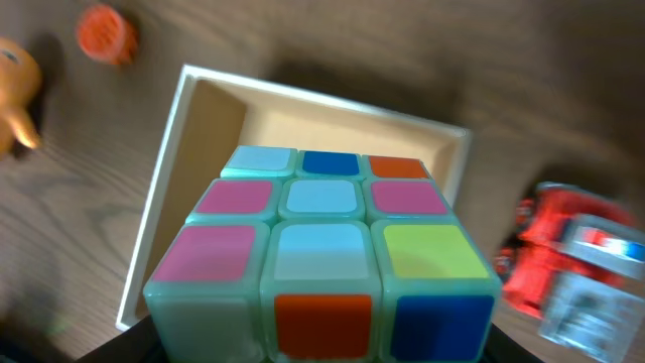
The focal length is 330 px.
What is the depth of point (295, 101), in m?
0.23
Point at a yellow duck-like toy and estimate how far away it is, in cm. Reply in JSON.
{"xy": [21, 76], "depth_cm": 32.8}
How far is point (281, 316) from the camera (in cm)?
5.6
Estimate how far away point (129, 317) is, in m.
0.23
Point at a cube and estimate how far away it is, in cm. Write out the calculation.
Pixel: (200, 290)
Edges: (144, 289), (257, 293)
Size in pixels = √((257 - 144)² + (293 - 289)²) = 113 px
Real size ≈ 1.9 cm
Distance = focal length × real size / size in pixels = 330 × 1.9 / 113 = 5.5 cm
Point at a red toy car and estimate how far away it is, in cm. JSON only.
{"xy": [529, 262], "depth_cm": 22.6}
